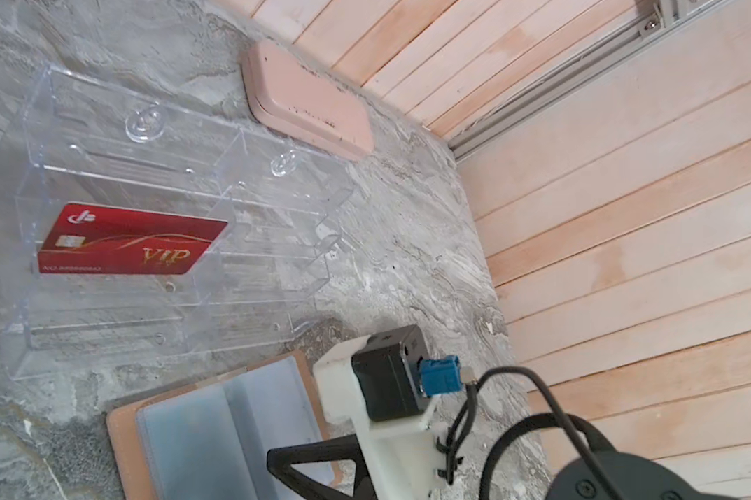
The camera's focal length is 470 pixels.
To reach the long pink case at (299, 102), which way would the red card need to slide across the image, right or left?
right
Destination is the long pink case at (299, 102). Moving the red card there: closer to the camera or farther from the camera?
farther
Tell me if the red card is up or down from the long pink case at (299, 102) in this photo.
down
